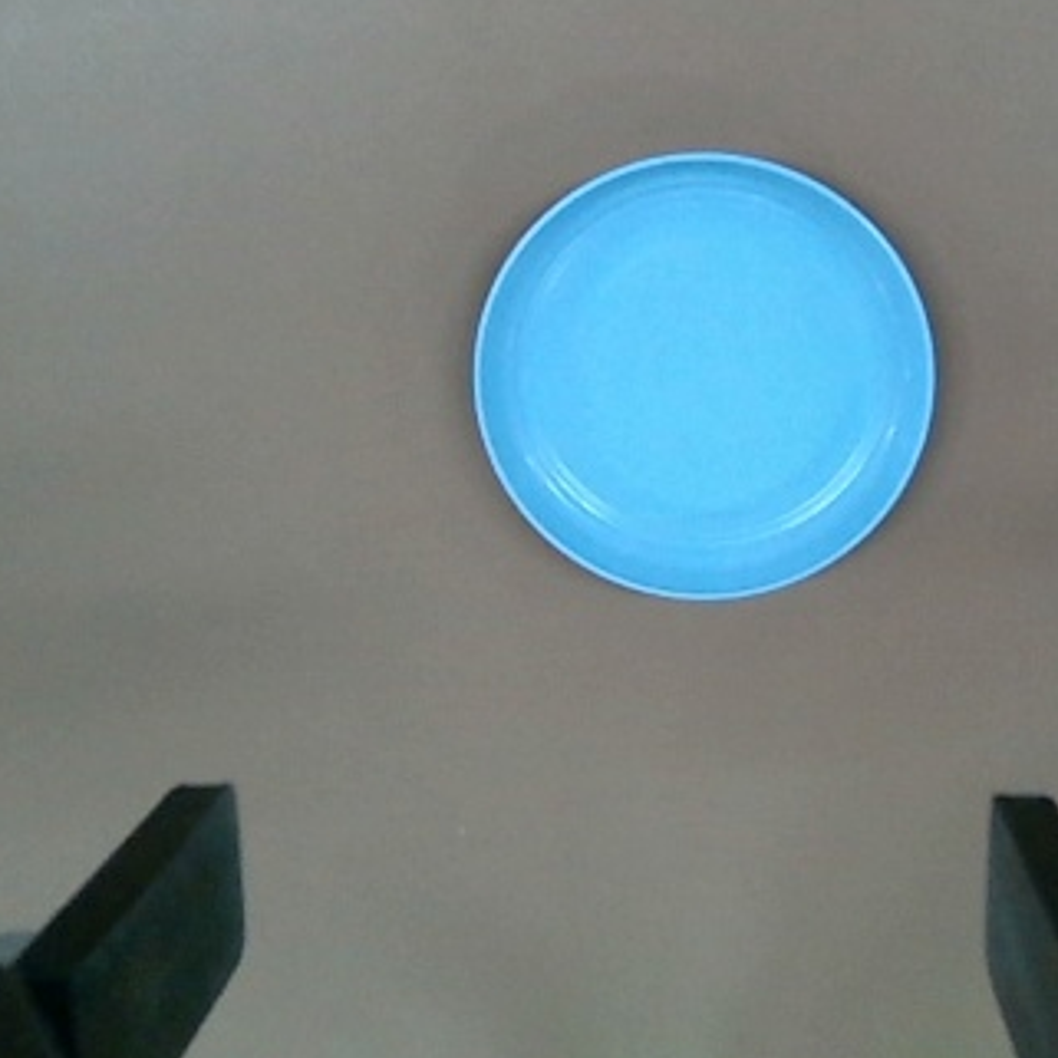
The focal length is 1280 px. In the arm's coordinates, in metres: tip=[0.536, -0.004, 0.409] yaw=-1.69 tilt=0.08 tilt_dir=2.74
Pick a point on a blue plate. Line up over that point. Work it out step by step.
Blue plate: at (706, 357)
Going straight down, the gripper lands at: (697, 317)
Gap right in the image ≈ 0.004 m
Gap up in the image ≈ -0.019 m
Image right, in the arm's axes = (cos(yaw), sin(yaw)) = (cos(-1.69), sin(-1.69)) = (-0.119, -0.993)
Image up, in the arm's axes = (-sin(yaw), cos(yaw)) = (0.993, -0.119)
Move = gap right × image right + gap up × image up = 0.004 × (-0.119, -0.993) + (-0.019) × (0.993, -0.119) = (-0.019, -0.002) m
Goal = tip + move = (0.536, -0.004) + (-0.019, -0.002) = (0.517, -0.006) m
Length of the move = √((-0.019)² + (-0.002)²) = 0.019 m
Lined up to begin with (within 0.02 m)? 0.019 < 0.02, so yes
